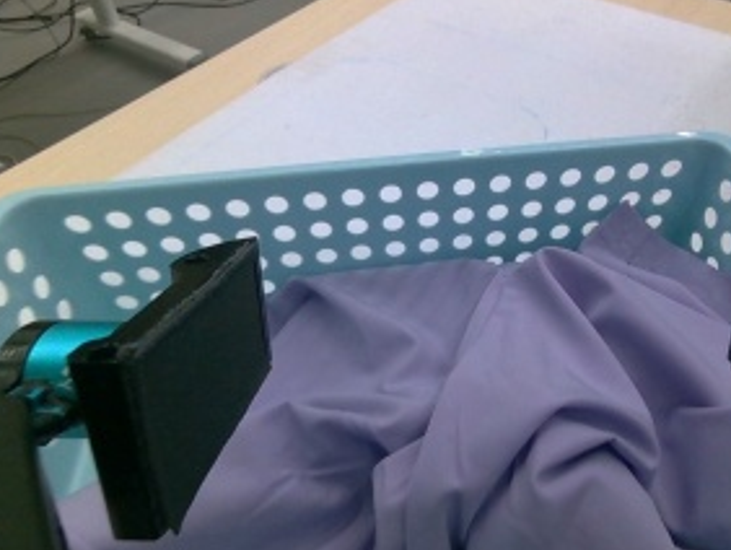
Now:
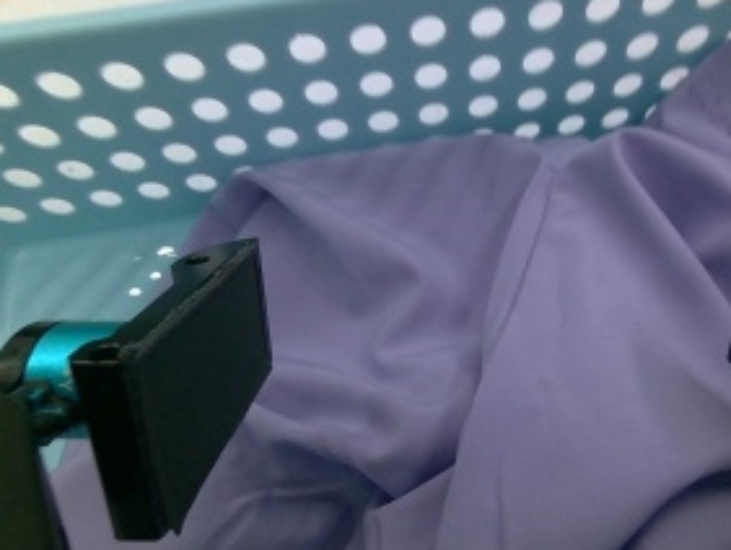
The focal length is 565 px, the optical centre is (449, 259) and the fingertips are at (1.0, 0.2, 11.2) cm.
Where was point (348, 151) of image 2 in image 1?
[370, 268]
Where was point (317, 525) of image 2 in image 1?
[337, 498]
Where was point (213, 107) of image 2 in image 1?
[286, 232]
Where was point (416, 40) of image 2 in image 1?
[420, 195]
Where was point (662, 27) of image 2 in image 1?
[575, 194]
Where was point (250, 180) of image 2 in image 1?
[301, 282]
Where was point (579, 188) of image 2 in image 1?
[520, 285]
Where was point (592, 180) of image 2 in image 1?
[528, 280]
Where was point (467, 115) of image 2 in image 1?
[452, 247]
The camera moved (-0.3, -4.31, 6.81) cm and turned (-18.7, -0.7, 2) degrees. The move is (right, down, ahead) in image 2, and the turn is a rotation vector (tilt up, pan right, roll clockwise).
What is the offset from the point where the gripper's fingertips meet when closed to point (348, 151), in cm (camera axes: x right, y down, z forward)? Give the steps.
Match in image 1: (370, 268)
Lens distortion: small
Without the rotation = (370, 268) rotated by (18.7, 0.7, -2) degrees = (370, 81)
Parallax in y = 81 - 151 = -70 px
Pixels from centre = 81 - 259 = -178 px
Depth = (focal length * move down - pixels from centre * move ahead) / parallax = (565 * (-4.31) - (-178) * 6.81) / (-70) = (-2435.15 - (-1212.18)) / (-70) = -1222.97 / (-70) = 17.5 cm
Right of the camera = (x - centre x) * depth / focal length = (348 - 449) * 17.5 / 565 = -3.1 cm
Down from the camera = (y - centre y) * depth / focal length = (151 - 259) * 17.5 / 565 = -3.3 cm
Offset = (right, down, depth) - fingertips = (-3.1, -3.3, 17.5) - (1.0, 0.2, 11.2) = (-4.1, -3.5, 6.3) cm
Would closing now pinch that exact spot? no
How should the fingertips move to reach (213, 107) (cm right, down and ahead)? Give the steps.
Match in image 1: (286, 232)
Lens distortion: small
Without the rotation = (286, 232) rotated by (18.7, 0.7, -2) degrees = (278, 44)
Parallax in x = 278 - 213 = 65 px
Pixels from centre = 278 - 449 = -171 px
Depth = (focal length * move right - pixels from centre * move ahead) / parallax = (565 * (-0.3) - (-171) * 6.81) / 65 = (-169.5 - (-1164.51)) / 65 = 995.01 / 65 = 15.3 cm
Right of the camera = (x - centre x) * depth / focal length = (213 - 449) * 15.3 / 565 = -6.4 cm
Down from the camera = (y - centre y) * depth / focal length = (107 - 259) * 15.3 / 565 = -4.1 cm
Offset = (right, down, depth) - fingertips = (-6.4, -4.1, 15.3) - (1.0, 0.2, 11.2) = (-7.4, -4.3, 4.1) cm
Would closing now pinch that exact spot? no
